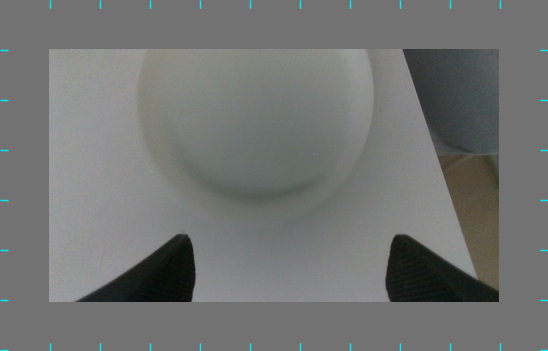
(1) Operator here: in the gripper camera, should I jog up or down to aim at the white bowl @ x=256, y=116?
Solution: Up
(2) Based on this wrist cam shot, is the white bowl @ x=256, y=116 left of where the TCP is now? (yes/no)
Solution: Yes
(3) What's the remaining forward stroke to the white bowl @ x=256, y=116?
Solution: 6.3 in
